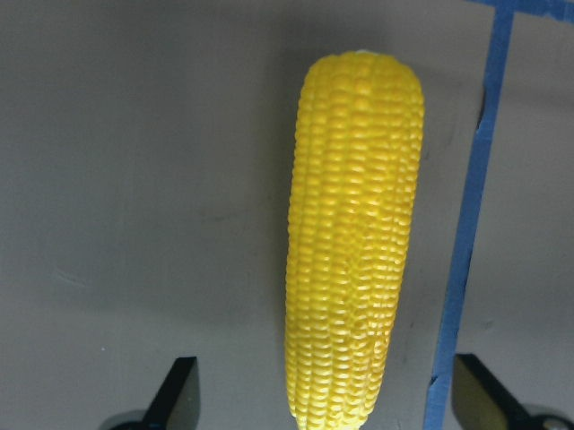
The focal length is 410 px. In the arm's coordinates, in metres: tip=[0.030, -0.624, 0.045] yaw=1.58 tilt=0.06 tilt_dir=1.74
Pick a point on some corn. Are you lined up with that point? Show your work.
Corn: pixel (360, 116)
Spot straight below the gripper: (321, 364)
Gap right in the picture: about 0.014 m
Gap up in the picture: about 0.095 m
Picture right, in the arm's axes = (cos(yaw), sin(yaw)) = (cos(1.58), sin(1.58)) = (-0.009, 1.000)
Picture up, in the arm's axes = (-sin(yaw), cos(yaw)) = (-1.000, -0.009)
Move = gap right * picture right + gap up * picture up = 0.014 * (-0.009, 1.000) + 0.095 * (-1.000, -0.009) = (-0.095, 0.013) m
Goal = tip + move = (0.030, -0.624) + (-0.095, 0.013) = (-0.065, -0.611) m
Distance to move = sqrt((-0.095)^2 + 0.013^2) = 0.096 m
Lined up (within 0.02 m)? 0.096 >= 0.02, so no
